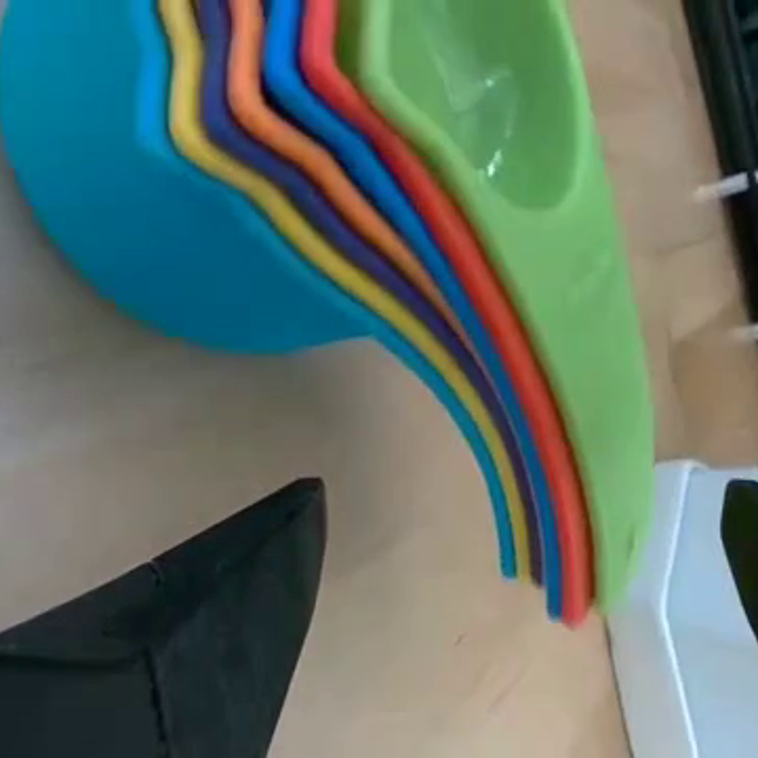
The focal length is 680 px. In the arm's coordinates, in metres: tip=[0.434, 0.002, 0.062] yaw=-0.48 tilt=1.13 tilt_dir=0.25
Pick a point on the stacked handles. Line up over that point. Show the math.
Stacked handles: at (563, 567)
Going straight down, the gripper lands at: (255, 525)
Error right in the image: about 0.019 m
Error up in the image: about -0.009 m
Image right, in the arm's axes = (cos(yaw), sin(yaw)) = (cos(-0.48), sin(-0.48)) = (0.887, -0.462)
Image up, in the arm's axes = (-sin(yaw), cos(yaw)) = (0.462, 0.887)
Move = error right * image right + error up * image up = 0.019 * (0.887, -0.462) + (-0.009) * (0.462, 0.887) = (0.013, -0.017) m
Goal = tip + move = (0.434, 0.002) + (0.013, -0.017) = (0.447, -0.015) m
Length of the move = sqrt(0.013^2 + (-0.017)^2) = 0.021 m
Lined up to begin with (within 0.02 m)? 0.021 >= 0.02, so no
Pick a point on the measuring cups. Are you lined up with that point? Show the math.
Measuring cups: at (390, 190)
Going straight down, the gripper lands at: (255, 525)
Error right in the image: about -0.039 m (as if seen from straight overhead; perspective puts the point's pixel right of the landing spot)
Error up in the image: about 0.035 m
Image right, in the arm's axes = (cos(yaw), sin(yaw)) = (cos(-0.48), sin(-0.48)) = (0.887, -0.462)
Image up, in the arm's axes = (-sin(yaw), cos(yaw)) = (0.462, 0.887)
Move = error right * image right + error up * image up = -0.039 * (0.887, -0.462) + 0.035 * (0.462, 0.887) = (-0.018, 0.049) m
Goal = tip + move = (0.434, 0.002) + (-0.018, 0.049) = (0.416, 0.051) m
Length of the move = sqrt((-0.018)^2 + 0.049^2) = 0.052 m
Lined up (within 0.02 m)? 0.052 >= 0.02, so no
